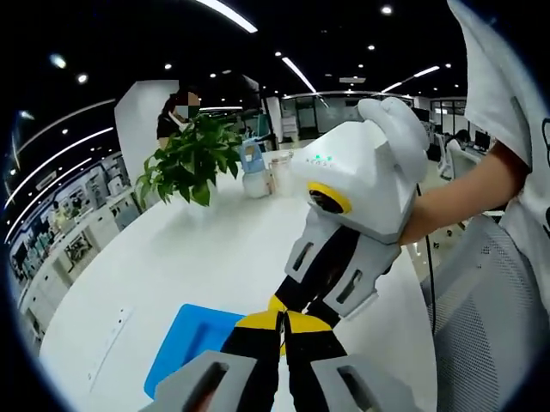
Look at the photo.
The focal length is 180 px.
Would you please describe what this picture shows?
In an office-like room, a person's arm reaches over a white table with a handheld white, black and yellow gripper device, near a blue tray and a leafy green plant.
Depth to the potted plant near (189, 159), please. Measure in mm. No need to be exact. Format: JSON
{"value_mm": 420}
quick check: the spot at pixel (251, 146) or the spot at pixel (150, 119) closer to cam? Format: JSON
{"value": "spot at pixel (251, 146)"}
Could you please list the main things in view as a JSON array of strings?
["white table", "green leafy plant", "blue tray", "white, black and yellow gripper devices", "person's arm", "grey mesh chair", "ceiling lights"]
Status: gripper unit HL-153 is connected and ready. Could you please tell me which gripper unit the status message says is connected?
The connected gripper unit is HL-153.
